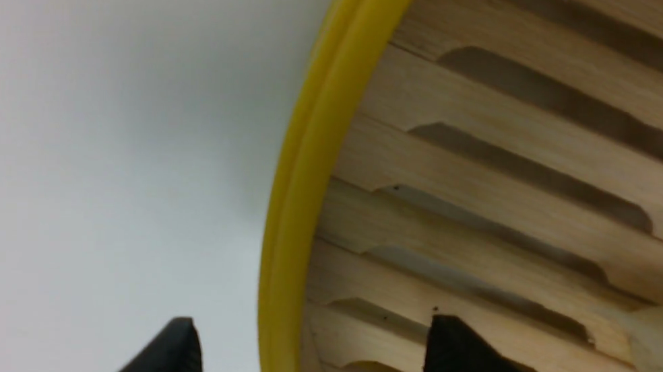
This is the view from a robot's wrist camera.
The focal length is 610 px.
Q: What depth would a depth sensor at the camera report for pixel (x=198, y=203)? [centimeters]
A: 14.3 cm
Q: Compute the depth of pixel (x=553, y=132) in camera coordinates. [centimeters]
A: 11.3 cm
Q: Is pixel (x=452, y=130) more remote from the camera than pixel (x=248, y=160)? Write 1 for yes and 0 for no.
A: 0
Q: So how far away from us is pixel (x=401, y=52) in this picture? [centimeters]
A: 10.9 cm
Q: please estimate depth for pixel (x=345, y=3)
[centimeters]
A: 7.8 cm
